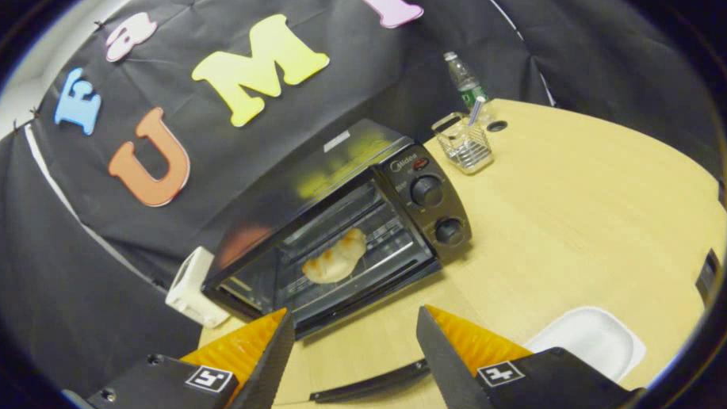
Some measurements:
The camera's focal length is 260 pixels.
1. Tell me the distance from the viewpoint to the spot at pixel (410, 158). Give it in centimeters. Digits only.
24.2
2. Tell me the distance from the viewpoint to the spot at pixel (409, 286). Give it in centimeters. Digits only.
33.7
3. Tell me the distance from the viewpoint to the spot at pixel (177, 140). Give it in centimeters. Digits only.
62.6
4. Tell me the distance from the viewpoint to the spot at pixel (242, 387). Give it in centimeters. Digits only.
5.8
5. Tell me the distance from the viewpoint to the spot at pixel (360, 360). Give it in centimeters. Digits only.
27.4
